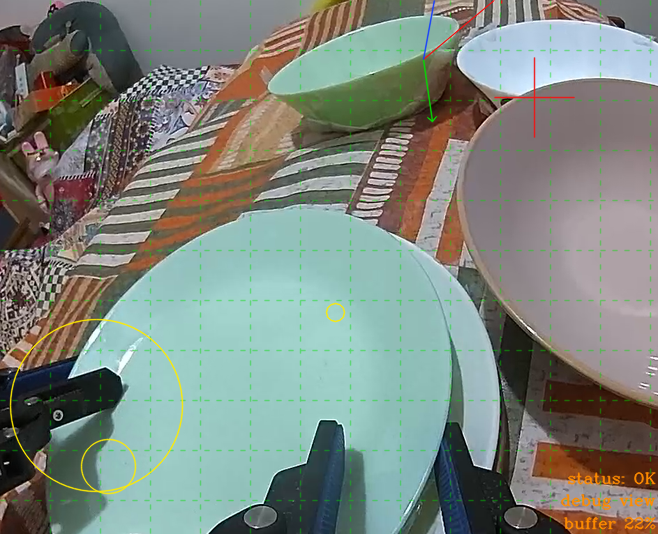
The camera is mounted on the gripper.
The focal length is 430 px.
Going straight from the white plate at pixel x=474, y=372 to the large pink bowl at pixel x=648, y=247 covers 11cm.
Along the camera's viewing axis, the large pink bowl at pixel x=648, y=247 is 15cm out.
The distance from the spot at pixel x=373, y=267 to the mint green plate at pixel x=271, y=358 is 5cm.
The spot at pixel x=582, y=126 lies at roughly 17cm from the camera.
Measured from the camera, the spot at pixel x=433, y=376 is 12cm away.
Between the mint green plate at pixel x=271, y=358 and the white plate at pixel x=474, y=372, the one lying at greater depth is the mint green plate.
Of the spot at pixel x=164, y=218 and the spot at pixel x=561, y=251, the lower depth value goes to the spot at pixel x=561, y=251.
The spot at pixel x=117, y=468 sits 14cm from the camera.
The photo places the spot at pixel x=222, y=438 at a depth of 14cm.
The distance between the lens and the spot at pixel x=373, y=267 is 15cm.
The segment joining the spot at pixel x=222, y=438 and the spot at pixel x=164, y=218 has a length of 26cm.
